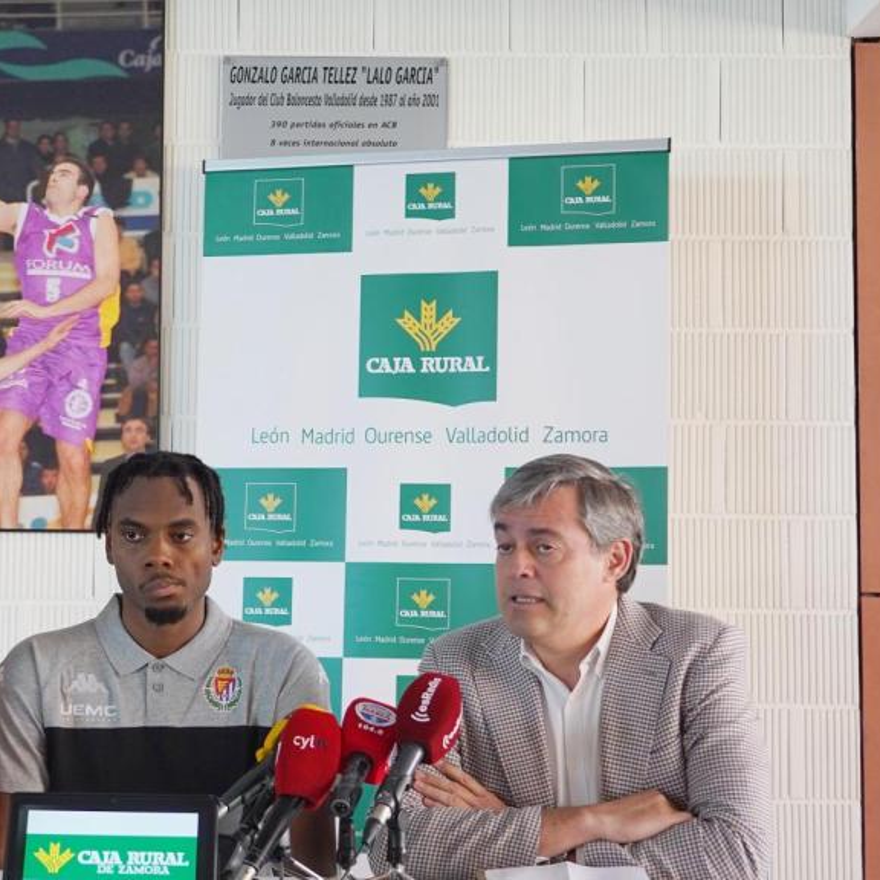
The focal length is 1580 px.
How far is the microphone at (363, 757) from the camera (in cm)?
172.2
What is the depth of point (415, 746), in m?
1.77
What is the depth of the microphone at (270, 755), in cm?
170.3
